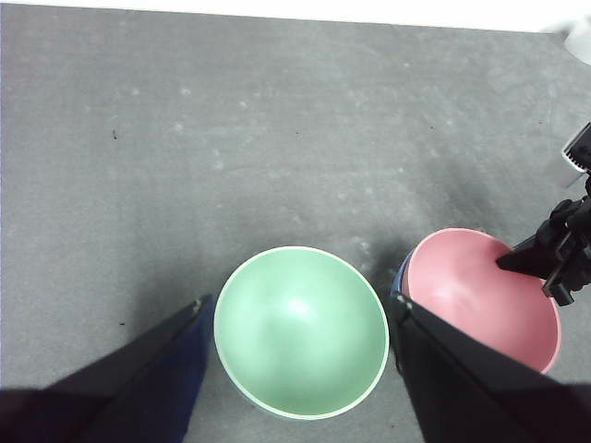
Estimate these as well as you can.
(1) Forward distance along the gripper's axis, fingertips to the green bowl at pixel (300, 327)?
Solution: 240mm.
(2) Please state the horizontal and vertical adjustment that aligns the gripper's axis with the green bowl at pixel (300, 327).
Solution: Left: 2mm and down: 173mm.
